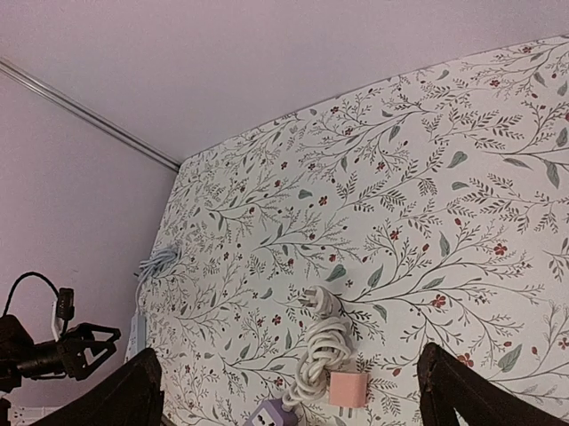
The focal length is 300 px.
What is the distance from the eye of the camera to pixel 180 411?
0.500 meters

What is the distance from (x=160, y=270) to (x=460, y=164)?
0.745m

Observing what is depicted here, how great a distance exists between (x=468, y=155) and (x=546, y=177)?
0.359 ft

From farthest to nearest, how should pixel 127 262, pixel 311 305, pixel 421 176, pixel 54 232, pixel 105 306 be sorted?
pixel 127 262 > pixel 105 306 > pixel 54 232 > pixel 311 305 > pixel 421 176

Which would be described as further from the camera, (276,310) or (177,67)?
(177,67)

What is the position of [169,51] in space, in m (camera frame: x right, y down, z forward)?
(-0.237, -0.325, 0.530)

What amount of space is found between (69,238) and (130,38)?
1.867 feet

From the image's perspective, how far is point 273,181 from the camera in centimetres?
58.9

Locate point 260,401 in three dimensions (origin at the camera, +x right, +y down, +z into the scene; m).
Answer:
(-0.039, 0.289, 0.398)

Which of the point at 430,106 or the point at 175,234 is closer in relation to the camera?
the point at 430,106

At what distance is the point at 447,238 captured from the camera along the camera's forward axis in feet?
1.063

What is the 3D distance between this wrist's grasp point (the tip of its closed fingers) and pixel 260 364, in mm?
385

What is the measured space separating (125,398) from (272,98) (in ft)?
2.047

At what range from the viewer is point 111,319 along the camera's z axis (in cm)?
77.3

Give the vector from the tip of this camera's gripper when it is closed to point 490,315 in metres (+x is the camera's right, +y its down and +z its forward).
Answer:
(0.213, 0.057, 0.162)

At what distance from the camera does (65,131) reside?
28.48 inches

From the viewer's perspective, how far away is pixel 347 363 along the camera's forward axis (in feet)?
1.124

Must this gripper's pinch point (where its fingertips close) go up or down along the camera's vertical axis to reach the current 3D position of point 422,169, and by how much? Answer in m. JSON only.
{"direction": "up", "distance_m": 0.110}

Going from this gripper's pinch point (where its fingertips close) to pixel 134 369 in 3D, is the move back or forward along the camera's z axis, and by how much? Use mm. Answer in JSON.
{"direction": "back", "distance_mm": 18}

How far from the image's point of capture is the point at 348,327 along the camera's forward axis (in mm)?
364

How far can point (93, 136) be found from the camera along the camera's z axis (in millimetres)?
793

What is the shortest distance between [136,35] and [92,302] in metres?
0.722

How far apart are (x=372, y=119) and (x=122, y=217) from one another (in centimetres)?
76.7

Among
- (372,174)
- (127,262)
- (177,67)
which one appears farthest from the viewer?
(127,262)

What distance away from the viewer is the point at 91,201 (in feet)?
2.545

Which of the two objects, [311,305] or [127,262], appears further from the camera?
[127,262]

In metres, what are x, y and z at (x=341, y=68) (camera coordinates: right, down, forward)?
(0.101, -0.257, 0.500)
